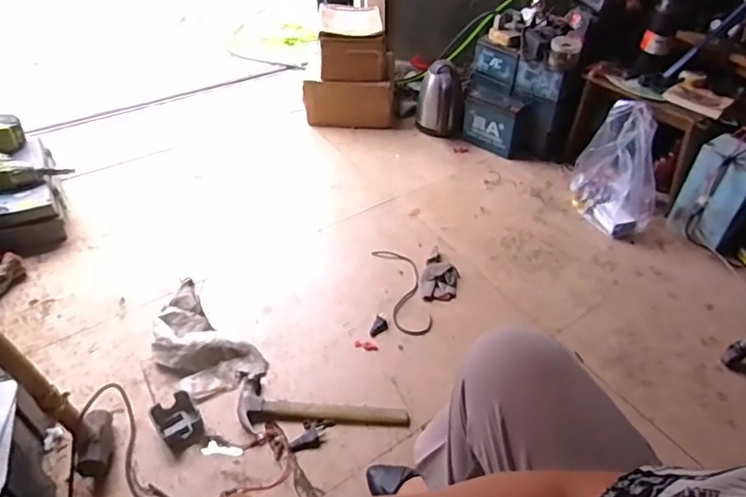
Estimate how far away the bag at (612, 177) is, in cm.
142.3
